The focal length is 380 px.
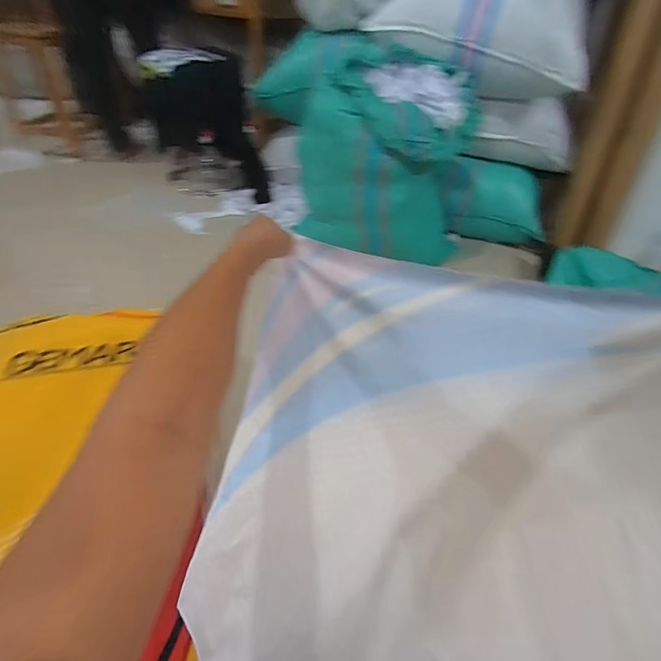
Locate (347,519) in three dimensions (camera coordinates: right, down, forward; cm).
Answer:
(2.3, 24.5, 49.7)

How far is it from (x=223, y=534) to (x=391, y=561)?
212 millimetres

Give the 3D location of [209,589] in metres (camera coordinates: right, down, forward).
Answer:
(-0.145, 0.309, 0.458)

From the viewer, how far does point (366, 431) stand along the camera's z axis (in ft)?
1.741

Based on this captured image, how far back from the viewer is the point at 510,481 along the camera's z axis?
49.6 centimetres

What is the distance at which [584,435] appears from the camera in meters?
0.497

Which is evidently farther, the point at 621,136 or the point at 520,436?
the point at 621,136

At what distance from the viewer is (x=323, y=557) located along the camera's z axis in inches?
18.80

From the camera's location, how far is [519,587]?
0.443m

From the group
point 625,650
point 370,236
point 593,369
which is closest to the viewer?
point 625,650

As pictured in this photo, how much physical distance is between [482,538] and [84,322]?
42.37 inches

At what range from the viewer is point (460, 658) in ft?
1.391

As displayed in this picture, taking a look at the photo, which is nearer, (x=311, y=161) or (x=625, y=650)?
(x=625, y=650)

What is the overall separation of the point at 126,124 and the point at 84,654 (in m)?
2.708

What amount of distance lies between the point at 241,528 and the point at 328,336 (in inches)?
10.76

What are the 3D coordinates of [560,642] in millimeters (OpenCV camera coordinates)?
(245, 333, 409)

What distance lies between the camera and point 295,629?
446 mm

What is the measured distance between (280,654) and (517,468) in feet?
1.191

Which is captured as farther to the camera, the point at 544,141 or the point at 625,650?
the point at 544,141

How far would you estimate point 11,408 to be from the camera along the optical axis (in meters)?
0.834

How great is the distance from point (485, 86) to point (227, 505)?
5.021ft

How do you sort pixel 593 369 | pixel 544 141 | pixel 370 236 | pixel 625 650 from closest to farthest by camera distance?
pixel 625 650
pixel 593 369
pixel 370 236
pixel 544 141

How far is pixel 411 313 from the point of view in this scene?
542 millimetres
